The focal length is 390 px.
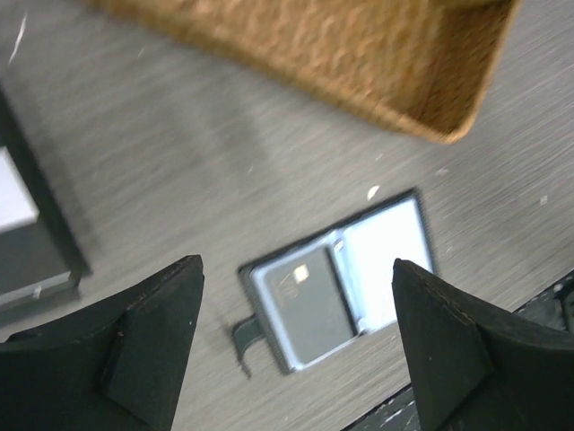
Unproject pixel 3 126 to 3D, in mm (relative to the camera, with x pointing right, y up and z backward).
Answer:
(-143, 45, -200)

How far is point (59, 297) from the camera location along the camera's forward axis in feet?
0.72

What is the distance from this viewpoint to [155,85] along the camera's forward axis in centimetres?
24.0

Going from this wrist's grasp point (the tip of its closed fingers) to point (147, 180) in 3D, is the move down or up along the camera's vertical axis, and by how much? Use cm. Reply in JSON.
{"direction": "up", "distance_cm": 4.1}

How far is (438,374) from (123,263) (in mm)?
220

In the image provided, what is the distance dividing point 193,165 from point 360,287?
0.16 metres

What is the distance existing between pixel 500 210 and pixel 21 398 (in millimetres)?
373

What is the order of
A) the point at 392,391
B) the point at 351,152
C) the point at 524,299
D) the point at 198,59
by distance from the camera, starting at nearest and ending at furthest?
the point at 198,59
the point at 351,152
the point at 392,391
the point at 524,299

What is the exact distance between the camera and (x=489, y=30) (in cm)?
24.4

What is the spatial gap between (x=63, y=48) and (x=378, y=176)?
222mm

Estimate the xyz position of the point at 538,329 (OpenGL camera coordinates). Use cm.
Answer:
(5.1, -2.3, -7.6)

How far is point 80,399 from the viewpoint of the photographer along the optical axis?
6.9cm

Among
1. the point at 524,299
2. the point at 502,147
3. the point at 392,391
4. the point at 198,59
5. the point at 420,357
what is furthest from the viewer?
the point at 524,299

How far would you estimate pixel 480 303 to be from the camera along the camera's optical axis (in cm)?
9.4

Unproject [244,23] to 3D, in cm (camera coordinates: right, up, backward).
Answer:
(-2.7, 12.1, -24.6)

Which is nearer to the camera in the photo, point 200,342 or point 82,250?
point 82,250

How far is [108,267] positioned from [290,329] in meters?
0.14

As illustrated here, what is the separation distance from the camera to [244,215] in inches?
10.89

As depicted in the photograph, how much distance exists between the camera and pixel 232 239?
0.28 metres

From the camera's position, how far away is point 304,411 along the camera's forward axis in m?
0.33

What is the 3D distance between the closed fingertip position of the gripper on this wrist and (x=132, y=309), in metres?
0.07

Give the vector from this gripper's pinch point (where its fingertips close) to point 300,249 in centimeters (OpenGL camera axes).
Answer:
(0.7, -0.7, -14.2)

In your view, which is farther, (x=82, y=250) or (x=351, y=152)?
(x=351, y=152)

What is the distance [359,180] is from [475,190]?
11.6 centimetres

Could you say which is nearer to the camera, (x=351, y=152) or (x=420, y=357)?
(x=420, y=357)

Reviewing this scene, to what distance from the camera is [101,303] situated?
97 millimetres

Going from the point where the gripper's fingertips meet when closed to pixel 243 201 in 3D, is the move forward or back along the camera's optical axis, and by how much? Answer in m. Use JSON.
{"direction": "forward", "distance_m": 0.125}
